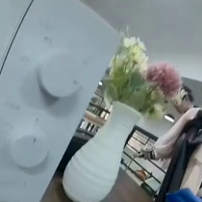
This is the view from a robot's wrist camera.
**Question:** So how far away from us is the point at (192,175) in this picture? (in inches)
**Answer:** It's roughly 23.4 in from the lens.

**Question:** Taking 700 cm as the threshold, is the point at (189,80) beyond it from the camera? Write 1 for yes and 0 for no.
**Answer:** 0

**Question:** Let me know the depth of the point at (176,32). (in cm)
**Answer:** The camera is 312.2 cm from the point at (176,32).

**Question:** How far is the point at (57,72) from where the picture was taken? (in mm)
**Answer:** I'd estimate 124 mm.

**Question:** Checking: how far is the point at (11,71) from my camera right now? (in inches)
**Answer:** It's about 4.5 in away.

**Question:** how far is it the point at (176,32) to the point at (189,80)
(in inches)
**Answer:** Estimated: 45.0 in.

